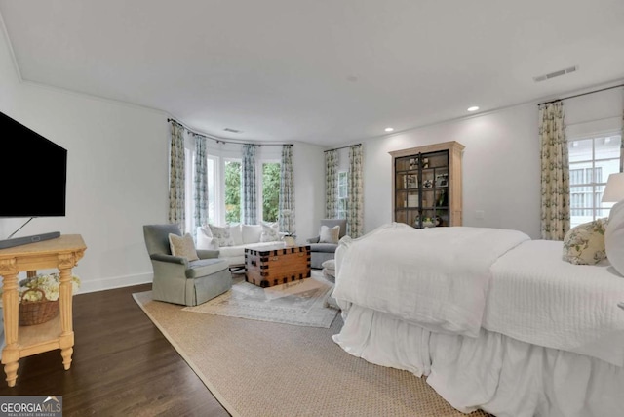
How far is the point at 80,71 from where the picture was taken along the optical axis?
3.23 m

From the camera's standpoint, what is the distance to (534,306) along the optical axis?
145 centimetres

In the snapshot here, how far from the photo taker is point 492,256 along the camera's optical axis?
173cm

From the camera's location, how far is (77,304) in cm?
339

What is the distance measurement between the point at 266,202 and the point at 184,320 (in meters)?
4.12

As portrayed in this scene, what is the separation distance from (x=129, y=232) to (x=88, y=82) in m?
2.10

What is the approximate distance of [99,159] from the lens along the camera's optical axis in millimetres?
4020

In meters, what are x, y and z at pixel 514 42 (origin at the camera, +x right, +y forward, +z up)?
(1.92, 2.63, 1.57)

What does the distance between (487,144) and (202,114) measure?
4.77 m

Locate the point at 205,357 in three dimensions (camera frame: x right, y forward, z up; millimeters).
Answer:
(-823, 2141, -1150)

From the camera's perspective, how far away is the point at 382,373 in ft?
6.30

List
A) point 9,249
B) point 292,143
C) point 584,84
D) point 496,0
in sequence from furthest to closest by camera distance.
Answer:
point 292,143 > point 584,84 > point 496,0 > point 9,249

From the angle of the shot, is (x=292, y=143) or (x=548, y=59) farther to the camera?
(x=292, y=143)

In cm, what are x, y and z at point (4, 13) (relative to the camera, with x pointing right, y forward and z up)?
(-251, 227, 159)

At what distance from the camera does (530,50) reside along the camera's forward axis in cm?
277

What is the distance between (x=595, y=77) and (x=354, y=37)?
316cm

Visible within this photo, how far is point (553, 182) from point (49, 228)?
6862 mm

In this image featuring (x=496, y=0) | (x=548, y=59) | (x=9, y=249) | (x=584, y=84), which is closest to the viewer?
(x=9, y=249)

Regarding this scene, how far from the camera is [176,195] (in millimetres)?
4824

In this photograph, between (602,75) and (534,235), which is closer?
(602,75)

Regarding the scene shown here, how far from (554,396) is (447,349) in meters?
0.54

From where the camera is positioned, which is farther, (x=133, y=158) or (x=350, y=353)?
(x=133, y=158)

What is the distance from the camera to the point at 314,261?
533 centimetres
